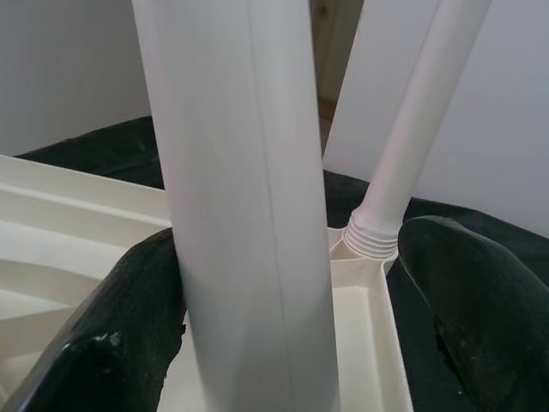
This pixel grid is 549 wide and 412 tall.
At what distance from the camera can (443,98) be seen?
0.661 feet

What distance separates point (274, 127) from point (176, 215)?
1.13 inches

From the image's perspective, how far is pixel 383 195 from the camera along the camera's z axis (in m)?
0.225

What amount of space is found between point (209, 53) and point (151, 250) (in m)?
0.042

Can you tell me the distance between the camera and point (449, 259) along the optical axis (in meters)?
0.076

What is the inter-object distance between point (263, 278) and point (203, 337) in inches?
0.87

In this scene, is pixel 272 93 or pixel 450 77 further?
pixel 450 77

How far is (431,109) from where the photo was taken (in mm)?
204

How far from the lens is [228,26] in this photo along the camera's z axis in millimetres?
64

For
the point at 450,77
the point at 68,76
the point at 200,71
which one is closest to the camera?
the point at 200,71

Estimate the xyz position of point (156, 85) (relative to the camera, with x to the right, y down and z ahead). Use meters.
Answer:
(-0.024, -0.024, 0.071)

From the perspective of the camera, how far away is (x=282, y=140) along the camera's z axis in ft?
0.237

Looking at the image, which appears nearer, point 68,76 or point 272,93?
point 272,93

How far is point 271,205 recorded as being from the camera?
0.238 feet

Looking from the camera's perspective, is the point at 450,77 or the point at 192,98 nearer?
the point at 192,98

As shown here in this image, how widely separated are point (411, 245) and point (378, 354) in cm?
13.8

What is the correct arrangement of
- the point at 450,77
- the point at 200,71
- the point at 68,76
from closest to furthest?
the point at 200,71 < the point at 450,77 < the point at 68,76

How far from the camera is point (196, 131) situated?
0.068m

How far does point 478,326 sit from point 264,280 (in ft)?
0.139

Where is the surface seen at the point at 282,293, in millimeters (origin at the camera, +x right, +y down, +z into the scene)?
(2, 20, 75)

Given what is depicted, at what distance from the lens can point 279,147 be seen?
7.2 centimetres

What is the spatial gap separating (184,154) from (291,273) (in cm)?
3.4

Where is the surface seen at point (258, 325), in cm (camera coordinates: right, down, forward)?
(-0.4, 2.7, 7.4)
